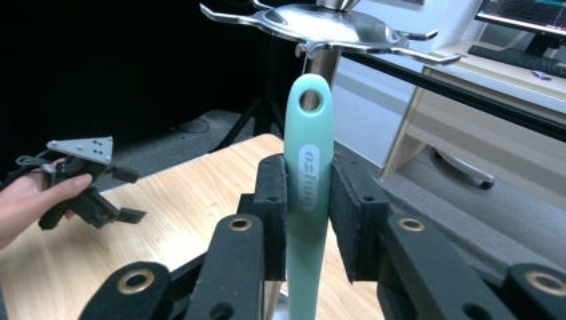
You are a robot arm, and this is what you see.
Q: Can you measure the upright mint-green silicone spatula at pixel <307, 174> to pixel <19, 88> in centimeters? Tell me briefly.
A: Approximately 153.0 cm.
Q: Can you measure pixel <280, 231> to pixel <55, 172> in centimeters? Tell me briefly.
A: Approximately 44.0 cm.
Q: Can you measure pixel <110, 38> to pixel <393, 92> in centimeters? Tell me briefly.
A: Approximately 135.4 cm.
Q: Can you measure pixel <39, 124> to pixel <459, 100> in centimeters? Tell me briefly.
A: Approximately 170.1 cm.
